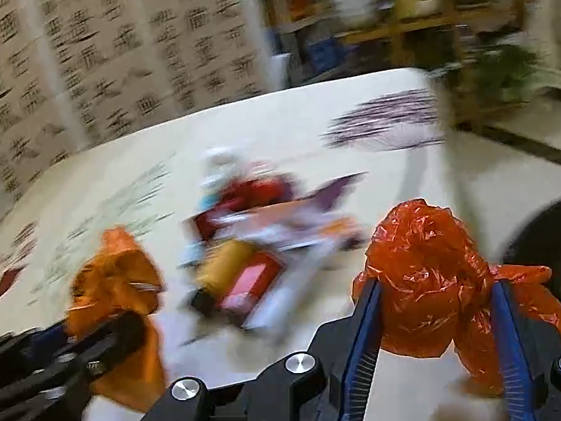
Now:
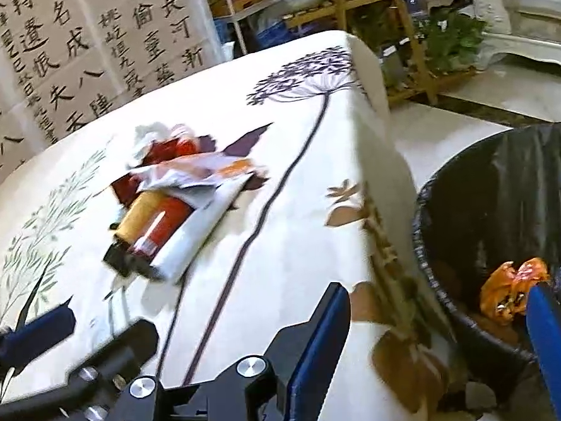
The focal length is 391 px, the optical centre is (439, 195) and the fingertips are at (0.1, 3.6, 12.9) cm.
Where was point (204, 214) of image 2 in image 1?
[303, 274]
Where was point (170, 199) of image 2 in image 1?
[263, 253]
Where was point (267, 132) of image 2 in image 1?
[358, 184]
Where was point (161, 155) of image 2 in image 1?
[243, 194]
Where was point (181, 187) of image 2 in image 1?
[282, 247]
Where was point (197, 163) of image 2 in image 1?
[292, 216]
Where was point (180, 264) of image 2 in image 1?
[280, 325]
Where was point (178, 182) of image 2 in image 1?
[279, 241]
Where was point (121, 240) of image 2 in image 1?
[208, 287]
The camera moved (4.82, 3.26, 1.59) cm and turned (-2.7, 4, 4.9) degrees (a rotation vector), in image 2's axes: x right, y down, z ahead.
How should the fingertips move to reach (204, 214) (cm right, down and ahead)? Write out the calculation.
Match in image 1: (303, 274)
Lens distortion: too large to triangulate
Estimated depth: about 20.4 cm
Right of the camera: about -14.1 cm
Down from the camera: about 1.2 cm
Offset = (right, down, depth) - fingertips = (-14.1, 1.2, 20.4) - (0.1, 3.6, 12.9) = (-14.2, -2.4, 7.5) cm
Between the fingers? no
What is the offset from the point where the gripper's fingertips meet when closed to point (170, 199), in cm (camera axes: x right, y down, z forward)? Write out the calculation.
Match in image 1: (263, 253)
Lens distortion: too large to triangulate
Estimated depth: about 20.4 cm
Right of the camera: about -17.0 cm
Down from the camera: about 0.3 cm
Offset = (right, down, depth) - fingertips = (-17.0, 0.3, 20.4) - (0.1, 3.6, 12.9) = (-17.1, -3.3, 7.5) cm
Between the fingers? no
